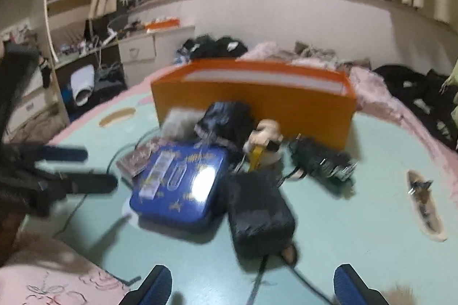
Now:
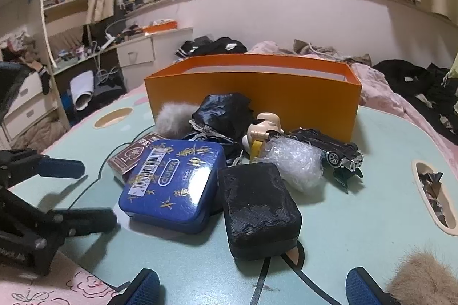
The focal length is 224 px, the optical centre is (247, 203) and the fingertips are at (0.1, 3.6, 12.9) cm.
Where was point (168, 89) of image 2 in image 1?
[173, 94]
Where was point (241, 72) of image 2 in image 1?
[243, 82]
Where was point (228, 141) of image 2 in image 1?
[231, 148]
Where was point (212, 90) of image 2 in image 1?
[216, 97]
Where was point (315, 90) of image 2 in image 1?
[315, 101]
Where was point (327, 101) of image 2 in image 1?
[325, 111]
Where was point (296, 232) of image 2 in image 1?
[291, 234]
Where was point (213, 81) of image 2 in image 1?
[217, 89]
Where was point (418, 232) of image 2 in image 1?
[404, 237]
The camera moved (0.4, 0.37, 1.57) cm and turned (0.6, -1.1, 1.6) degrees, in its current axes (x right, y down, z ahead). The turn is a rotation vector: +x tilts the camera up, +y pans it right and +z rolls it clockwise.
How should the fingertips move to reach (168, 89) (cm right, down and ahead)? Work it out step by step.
In image 1: (173, 94)
Lens distortion: too large to triangulate
Estimated depth ~ 21.7 cm
Right of the camera ~ -9.0 cm
Down from the camera ~ -12.9 cm
From the fingertips = (right, down, depth) - fingertips = (-9.0, -12.9, 21.7) - (0.1, 3.6, 12.9) = (-9.1, -16.5, 8.8) cm
Between the fingers? no
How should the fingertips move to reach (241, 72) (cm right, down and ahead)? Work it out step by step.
In image 1: (243, 82)
Lens distortion: too large to triangulate
Estimated depth ~ 18.6 cm
Right of the camera ~ -0.6 cm
Down from the camera ~ -12.5 cm
From the fingertips = (right, down, depth) - fingertips = (-0.6, -12.5, 18.6) - (0.1, 3.6, 12.9) = (-0.7, -16.1, 5.7) cm
Between the fingers? no
